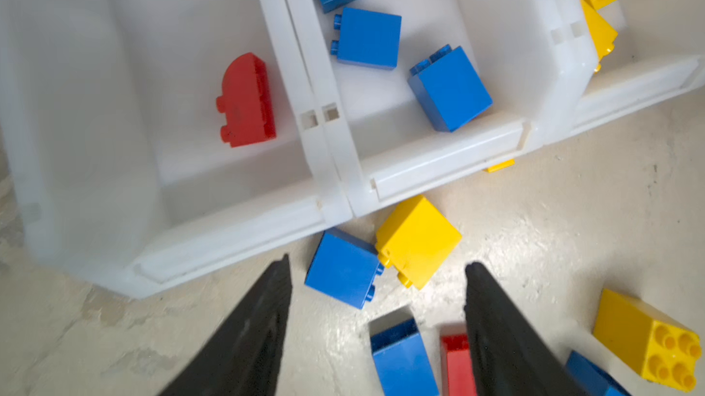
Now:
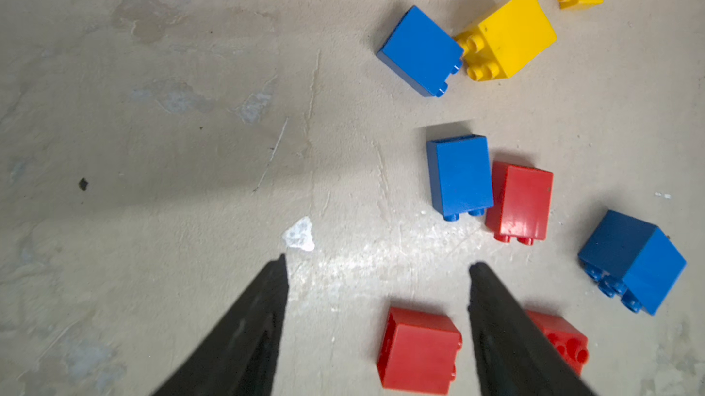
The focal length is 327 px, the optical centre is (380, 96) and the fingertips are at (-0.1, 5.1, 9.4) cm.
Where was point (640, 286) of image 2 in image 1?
out of view
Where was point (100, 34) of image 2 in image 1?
[75, 328]
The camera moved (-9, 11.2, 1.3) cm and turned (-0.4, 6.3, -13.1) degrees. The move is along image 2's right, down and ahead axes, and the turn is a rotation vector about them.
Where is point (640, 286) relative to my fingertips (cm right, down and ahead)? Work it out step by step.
Match in image 1: out of view, so can't triangulate
Estimated depth ≈ 19.0 cm
Right of the camera ≈ 15.2 cm
Down from the camera ≈ 10.4 cm
Offset = (right, down, depth) − fingertips = (15.2, 10.4, 19.0) − (-0.1, 5.1, 9.4) = (15.3, 5.3, 9.6) cm
Would closing now pinch that exact spot? no
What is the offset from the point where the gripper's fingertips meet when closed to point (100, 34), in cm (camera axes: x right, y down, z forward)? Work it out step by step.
Match in image 1: (75, 328)
Lens distortion: small, but non-square pixels can throw off triangulation
Estimated depth ≈ 16.2 cm
Right of the camera ≈ -13.9 cm
Down from the camera ≈ -2.9 cm
Offset = (right, down, depth) − fingertips = (-13.9, -2.9, 16.2) − (-0.1, 5.1, 9.4) = (-13.8, -8.0, 6.8) cm
Would closing now pinch that exact spot? no
